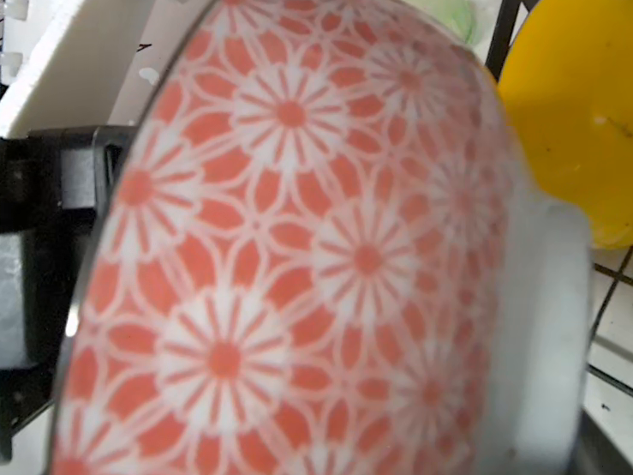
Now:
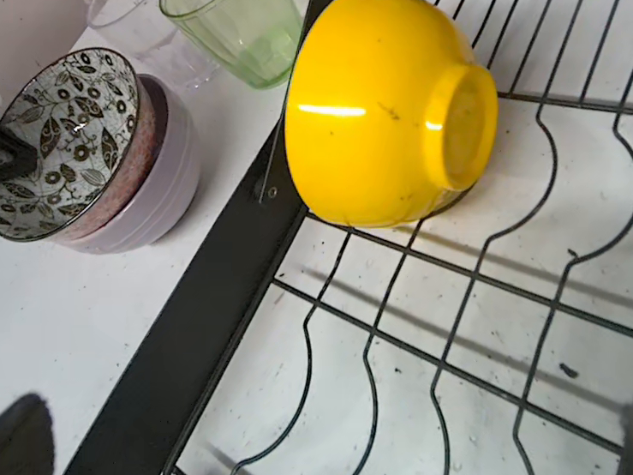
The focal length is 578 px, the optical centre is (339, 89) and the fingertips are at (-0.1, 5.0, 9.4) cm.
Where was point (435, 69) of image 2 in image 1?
out of view
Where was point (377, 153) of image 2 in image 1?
[603, 173]
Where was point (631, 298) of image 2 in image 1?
out of view
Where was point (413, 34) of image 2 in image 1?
out of view
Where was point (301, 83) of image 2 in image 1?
[511, 92]
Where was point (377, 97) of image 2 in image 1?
[605, 110]
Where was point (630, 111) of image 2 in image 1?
out of view
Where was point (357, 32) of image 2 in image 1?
[580, 34]
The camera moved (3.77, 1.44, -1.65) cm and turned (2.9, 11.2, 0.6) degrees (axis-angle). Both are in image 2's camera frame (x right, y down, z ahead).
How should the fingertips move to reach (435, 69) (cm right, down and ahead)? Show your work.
Match in image 1: out of view, so can't triangulate
Depth ≈ 23.9 cm
Right of the camera = (x - centre x) * depth / focal length = (435 - 339) * 23.9 / 578 = 4.0 cm
Down from the camera = (y - centre y) * depth / focal length = (69 - 89) * 23.9 / 578 = -0.8 cm
Offset = (right, down, depth) - fingertips = (4.0, -0.8, 23.9) - (-0.1, 5.0, 9.4) = (4.1, -5.8, 14.5) cm
Between the fingers? no
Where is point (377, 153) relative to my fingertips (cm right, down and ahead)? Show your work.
Match in image 1: (603, 173)
Lens distortion: small
Corrected for the turn = (603, 173) rotated by (-2.9, -11.2, -0.6) degrees = (479, 195)
Parallax in x = 479 - 377 = 102 px
Pixels from centre = 479 - 339 = 140 px
Depth = (focal length * move right - pixels from centre * move ahead) / parallax = (578 * 3.77 - 140 * (-1.65)) / 102 = (2179.06 - (-231)) / 102 = 2410.06 / 102 = 23.6 cm
Right of the camera ≈ 1.5 cm
Down from the camera ≈ 2.4 cm
Offset = (right, down, depth) - fingertips = (1.5, 2.4, 23.6) - (-0.1, 5.0, 9.4) = (1.6, -2.6, 14.2) cm
Between the fingers? no
